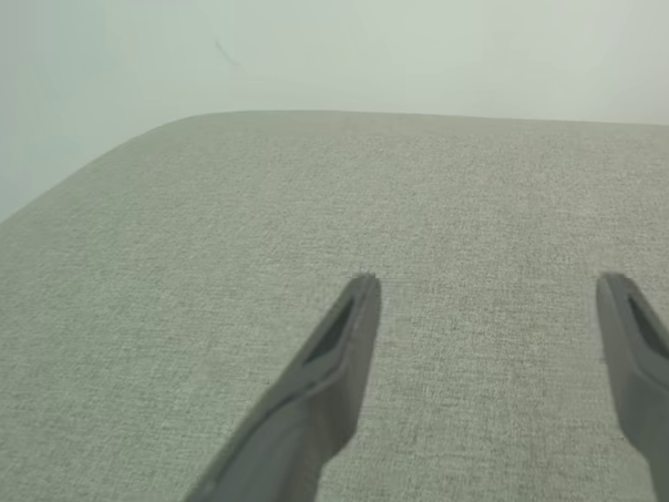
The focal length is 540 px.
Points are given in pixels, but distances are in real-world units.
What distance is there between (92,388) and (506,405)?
172 mm

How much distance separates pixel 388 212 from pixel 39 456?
0.194 m

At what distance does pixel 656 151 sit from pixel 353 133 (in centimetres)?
23.1

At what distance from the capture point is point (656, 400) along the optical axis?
7.0 cm

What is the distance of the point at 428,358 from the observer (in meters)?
0.223

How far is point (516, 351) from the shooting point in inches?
8.44

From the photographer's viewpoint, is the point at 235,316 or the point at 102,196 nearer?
the point at 235,316

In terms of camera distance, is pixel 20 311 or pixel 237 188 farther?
pixel 237 188

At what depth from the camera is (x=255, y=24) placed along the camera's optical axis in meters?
0.633

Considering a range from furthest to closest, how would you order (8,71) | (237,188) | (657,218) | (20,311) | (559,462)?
(8,71), (237,188), (20,311), (657,218), (559,462)

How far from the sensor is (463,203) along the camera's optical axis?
313 mm

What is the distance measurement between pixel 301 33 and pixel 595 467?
56.2 centimetres

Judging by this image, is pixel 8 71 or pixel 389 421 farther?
pixel 8 71

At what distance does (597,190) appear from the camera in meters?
0.301

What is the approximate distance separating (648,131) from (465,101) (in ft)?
0.834

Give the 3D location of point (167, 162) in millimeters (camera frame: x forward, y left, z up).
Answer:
(447, 119, 65)

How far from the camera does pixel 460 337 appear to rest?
0.227 metres

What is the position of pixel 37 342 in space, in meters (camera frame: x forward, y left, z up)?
(0.285, 0.133, -0.043)

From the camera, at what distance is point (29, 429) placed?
0.797 ft

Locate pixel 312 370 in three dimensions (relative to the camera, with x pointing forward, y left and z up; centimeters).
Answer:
(8.8, 0.3, -1.9)

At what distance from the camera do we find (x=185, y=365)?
0.825 ft

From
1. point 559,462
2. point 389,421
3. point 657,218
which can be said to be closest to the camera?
point 559,462

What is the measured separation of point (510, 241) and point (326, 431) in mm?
210
